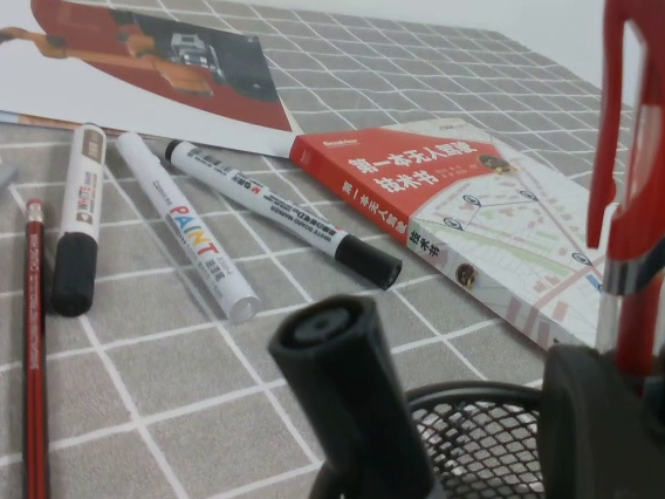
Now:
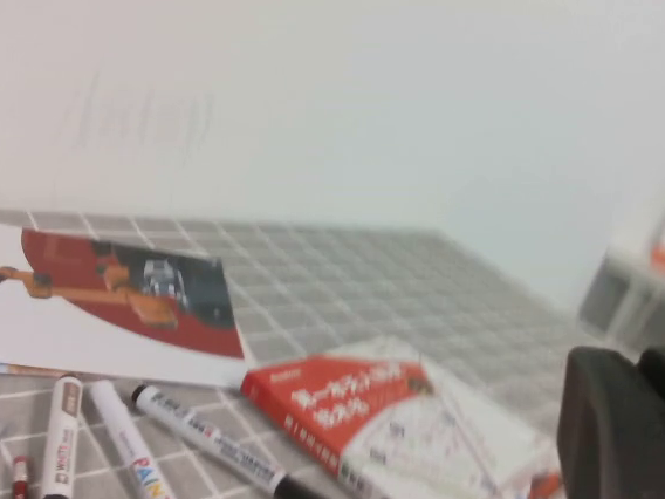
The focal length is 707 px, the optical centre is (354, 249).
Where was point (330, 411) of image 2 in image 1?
[394, 180]
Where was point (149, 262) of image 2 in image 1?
[176, 35]
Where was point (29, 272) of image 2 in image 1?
[41, 34]
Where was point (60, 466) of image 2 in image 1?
[81, 206]
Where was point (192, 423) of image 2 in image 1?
[237, 179]
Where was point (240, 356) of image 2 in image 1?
[286, 128]
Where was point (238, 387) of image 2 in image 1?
[286, 155]
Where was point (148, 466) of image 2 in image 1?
[187, 214]
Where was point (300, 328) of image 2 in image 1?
[351, 109]
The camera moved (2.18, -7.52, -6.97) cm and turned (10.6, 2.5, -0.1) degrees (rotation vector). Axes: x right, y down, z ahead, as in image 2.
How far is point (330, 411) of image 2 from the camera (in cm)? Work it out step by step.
Match in image 1: (394, 180)
Lens distortion: small
With the camera's turn undone = (394, 180) rotated by (-10.6, -2.5, 0.1) degrees = (363, 311)
Parallax in y = 311 - 411 = -100 px
Pixels from centre = 311 - 249 = 62 px
Depth = (focal length * move down - pixels from centre * move ahead) / parallax = (707 * (-7.52) - 62 * (-6.97)) / (-100) = (-5316.64 - (-432.14)) / (-100) = -4884.5 / (-100) = 48.8 cm
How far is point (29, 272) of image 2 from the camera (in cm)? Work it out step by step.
Match in image 1: (41, 34)
Lens distortion: small
With the camera's turn undone = (41, 34) rotated by (-10.6, -2.5, 0.1) degrees = (16, 167)
Parallax in y = 167 - 272 = -105 px
Pixels from centre = 167 - 249 = -82 px
Depth = (focal length * move down - pixels from centre * move ahead) / parallax = (707 * (-7.52) - (-82) * (-6.97)) / (-105) = (-5316.64 - 571.54) / (-105) = -5888.18 / (-105) = 56.1 cm
